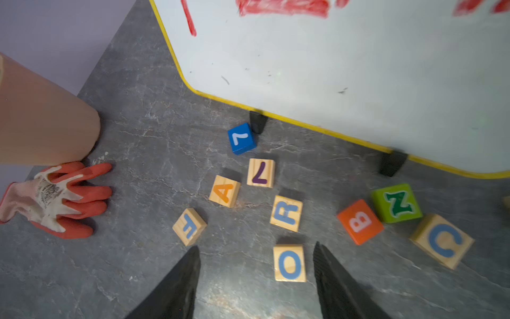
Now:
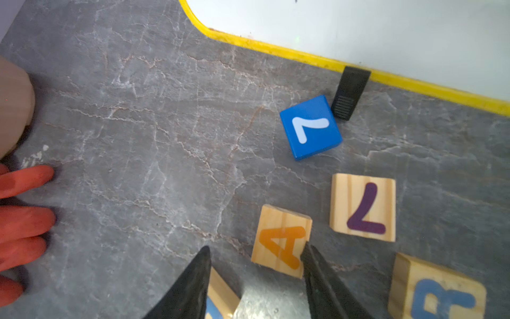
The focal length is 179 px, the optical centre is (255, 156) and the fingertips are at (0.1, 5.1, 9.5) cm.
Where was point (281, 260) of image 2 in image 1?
[221, 199]
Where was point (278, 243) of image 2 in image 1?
[221, 191]
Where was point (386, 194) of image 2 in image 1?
[268, 166]
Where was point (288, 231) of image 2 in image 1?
[226, 186]
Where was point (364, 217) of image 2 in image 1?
[258, 177]
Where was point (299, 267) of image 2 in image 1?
[228, 201]
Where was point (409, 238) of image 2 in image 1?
[284, 188]
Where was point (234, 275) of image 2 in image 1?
[204, 212]
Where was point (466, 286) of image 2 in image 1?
[295, 203]
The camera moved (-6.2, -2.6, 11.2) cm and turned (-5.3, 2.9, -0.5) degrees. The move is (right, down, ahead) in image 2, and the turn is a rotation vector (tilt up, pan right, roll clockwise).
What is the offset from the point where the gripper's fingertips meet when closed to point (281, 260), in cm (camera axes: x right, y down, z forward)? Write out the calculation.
In image 1: (221, 199)
Lens distortion: small
With the camera's turn undone = (221, 199) rotated by (5.3, -2.9, 0.5) degrees = (212, 182)
Parallax in y = 182 - 260 = -78 px
Pixels from centre = 182 - 156 = 26 px
Depth = (focal length * move down - pixels from centre * move ahead) / parallax = (179 * (-2.6) - 26 * 11.2) / (-78) = (-465.4 - 291.2) / (-78) = -756.6 / (-78) = 9.7 cm
Right of the camera: about 1.4 cm
Down from the camera: about 5.3 cm
Offset = (right, down, depth) - fingertips = (1.4, 5.3, 9.7) - (0.1, 5.1, 9.5) = (1.3, 0.2, 0.2) cm
If I closed now, would that point be between the fingertips? yes
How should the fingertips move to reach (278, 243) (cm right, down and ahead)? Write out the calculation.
In image 1: (221, 191)
Lens distortion: small
With the camera's turn undone = (221, 191) rotated by (5.3, -2.9, 0.5) degrees = (212, 174)
Parallax in y = 174 - 243 = -69 px
Pixels from centre = 174 - 156 = 18 px
Depth = (focal length * move down - pixels from centre * move ahead) / parallax = (179 * (-2.6) - 18 * 11.2) / (-69) = (-465.4 - 201.6) / (-69) = -667 / (-69) = 9.7 cm
Right of the camera: about 1.2 cm
Down from the camera: about 4.4 cm
Offset = (right, down, depth) - fingertips = (1.2, 4.4, 9.7) - (0.1, 5.1, 9.5) = (1.1, -0.7, 0.2) cm
If I closed now, would that point be between the fingertips? yes
